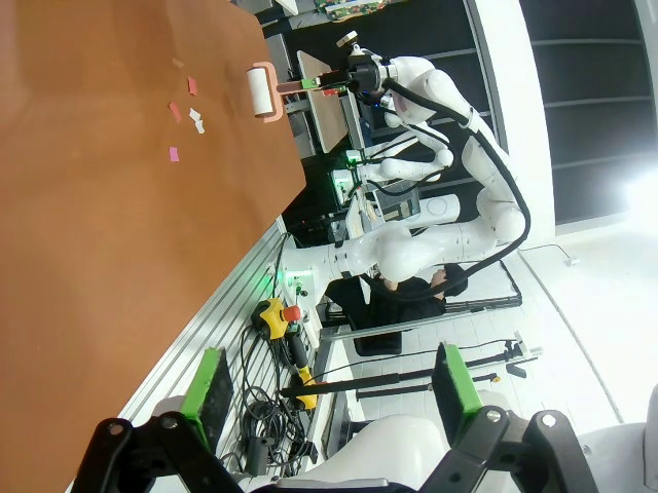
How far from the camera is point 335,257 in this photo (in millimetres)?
1078

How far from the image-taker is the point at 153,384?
48.6cm

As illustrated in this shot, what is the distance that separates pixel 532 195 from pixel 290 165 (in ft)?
11.64

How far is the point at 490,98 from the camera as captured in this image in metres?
3.32

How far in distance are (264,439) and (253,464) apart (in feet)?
0.22

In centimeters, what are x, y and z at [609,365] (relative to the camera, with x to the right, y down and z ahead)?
(218.7, 88.3, 222.7)

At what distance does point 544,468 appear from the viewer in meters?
0.09

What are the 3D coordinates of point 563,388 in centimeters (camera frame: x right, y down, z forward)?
(175.9, 102.4, 227.1)

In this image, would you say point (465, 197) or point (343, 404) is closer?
point (343, 404)

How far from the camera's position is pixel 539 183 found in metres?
3.61

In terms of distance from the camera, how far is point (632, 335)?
7.626ft

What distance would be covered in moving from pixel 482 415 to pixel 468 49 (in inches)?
153.53

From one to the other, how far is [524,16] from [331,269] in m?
3.56

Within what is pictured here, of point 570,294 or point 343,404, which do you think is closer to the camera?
point 343,404

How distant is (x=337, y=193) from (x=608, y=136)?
343.8cm

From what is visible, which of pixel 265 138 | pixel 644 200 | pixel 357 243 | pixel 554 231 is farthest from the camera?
pixel 554 231

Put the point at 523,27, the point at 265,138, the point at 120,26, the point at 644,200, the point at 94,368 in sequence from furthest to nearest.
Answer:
the point at 523,27 → the point at 644,200 → the point at 265,138 → the point at 120,26 → the point at 94,368

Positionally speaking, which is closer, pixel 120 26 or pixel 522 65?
pixel 120 26

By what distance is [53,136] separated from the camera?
0.29m

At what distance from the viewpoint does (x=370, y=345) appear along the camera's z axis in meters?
3.08

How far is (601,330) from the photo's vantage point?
2545mm

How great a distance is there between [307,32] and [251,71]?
313.2 centimetres

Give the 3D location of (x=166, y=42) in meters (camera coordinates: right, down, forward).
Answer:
(-0.273, -0.352, 0.515)
